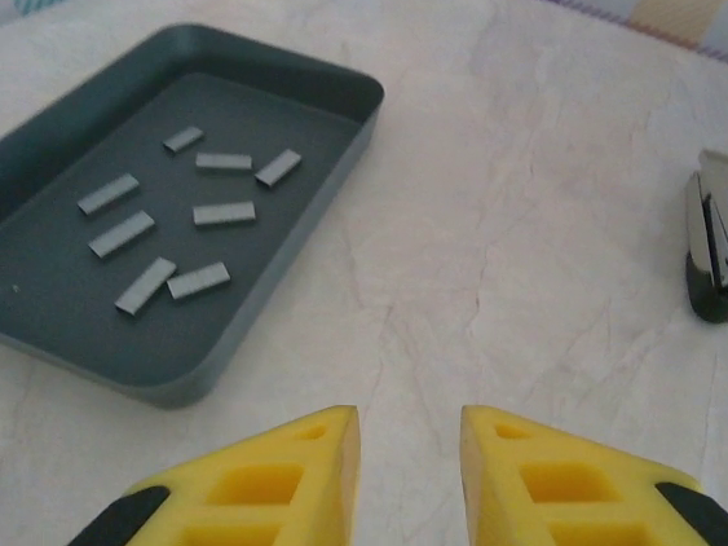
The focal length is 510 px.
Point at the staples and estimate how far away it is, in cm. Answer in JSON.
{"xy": [224, 212], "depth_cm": 31.8}
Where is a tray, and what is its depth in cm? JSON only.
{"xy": [52, 278], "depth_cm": 28.2}
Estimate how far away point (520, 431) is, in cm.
7.9
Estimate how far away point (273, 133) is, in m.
0.385
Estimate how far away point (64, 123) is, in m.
0.327
